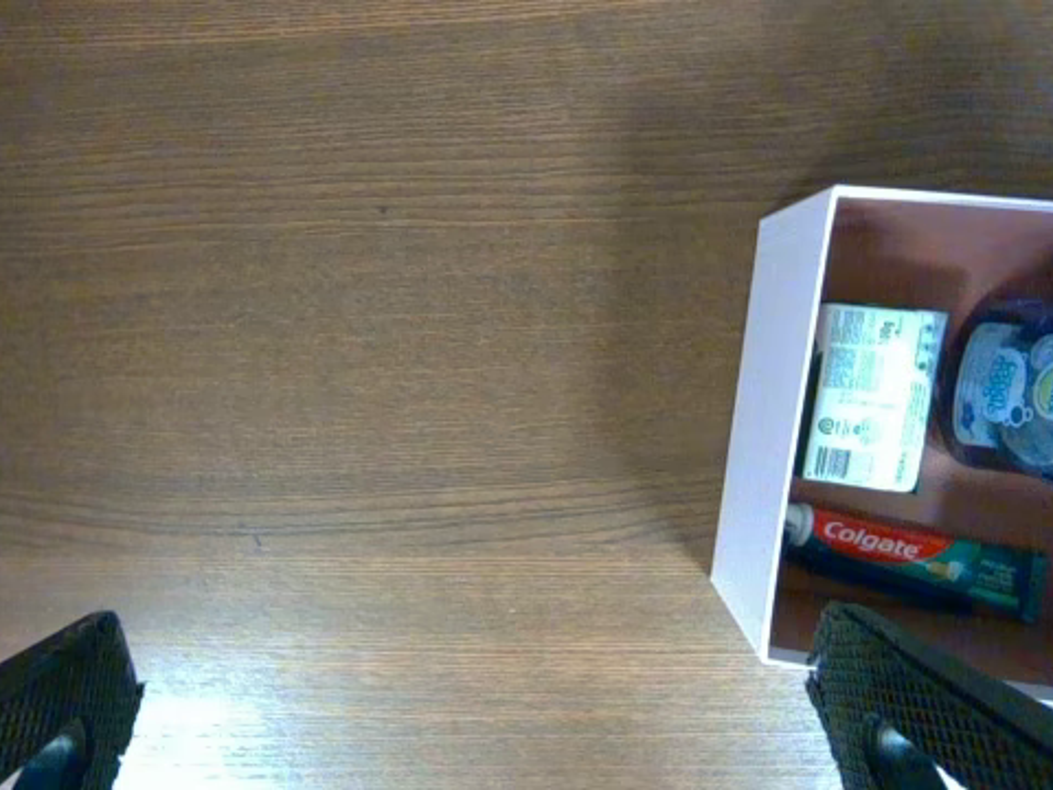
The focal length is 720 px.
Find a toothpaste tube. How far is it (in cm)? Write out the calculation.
Pixel: (950, 571)
Opposite edges: (907, 593), (919, 533)
Size in the image = √((919 − 907)² + (593 − 533)²) = 61 px
Actual size ≈ 3.2 cm
Depth = focal length × actual size ÷ size in the image = 720 × 3.2 ÷ 61 = 37.8 cm
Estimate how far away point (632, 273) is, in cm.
36.8
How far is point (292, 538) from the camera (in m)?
0.399
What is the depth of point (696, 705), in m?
0.386
